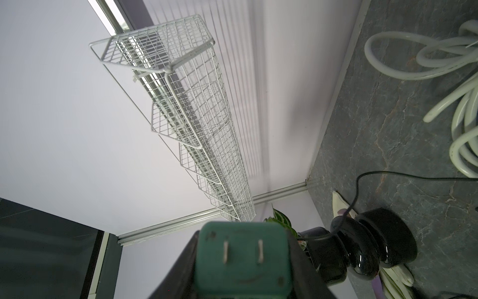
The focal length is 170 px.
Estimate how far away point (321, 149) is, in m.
0.549
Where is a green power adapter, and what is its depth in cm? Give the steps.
Location: (243, 263)
Endpoints: (195, 260), (289, 260)
Apparent size = 289 - 195 = 94 px
True size: about 3.8 cm
Depth = focal length * true size / apparent size = 170 * 3.8 / 94 = 6.9 cm
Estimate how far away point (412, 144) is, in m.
0.254
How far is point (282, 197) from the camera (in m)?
0.818
